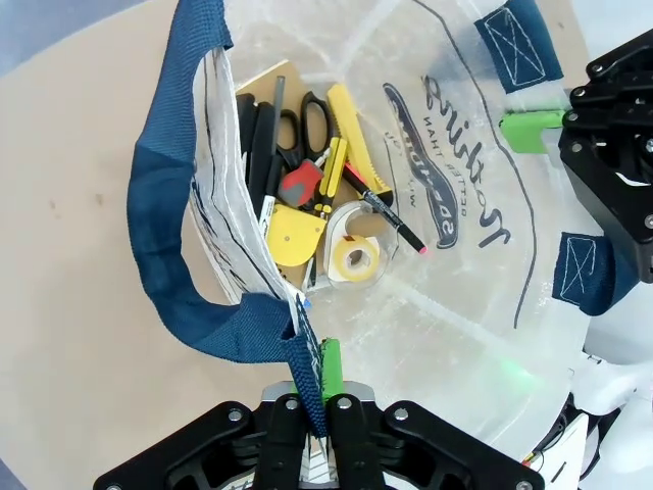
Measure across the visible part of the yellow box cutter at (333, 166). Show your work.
Physical size ≈ 8.2 cm
Edge pixels: (321, 217), (341, 138)
Apparent size = √((341 - 321)² + (217 - 138)²) = 81 px
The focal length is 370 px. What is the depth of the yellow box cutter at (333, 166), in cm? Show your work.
Depth = focal length × physical size / apparent size = 370 × 8.2 / 81 = 37.5 cm
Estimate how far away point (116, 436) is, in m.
0.37
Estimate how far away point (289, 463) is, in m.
0.07
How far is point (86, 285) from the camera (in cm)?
33.9
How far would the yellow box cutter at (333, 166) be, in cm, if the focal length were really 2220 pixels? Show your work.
Depth = focal length × physical size / apparent size = 2220 × 8.2 / 81 = 224.7 cm
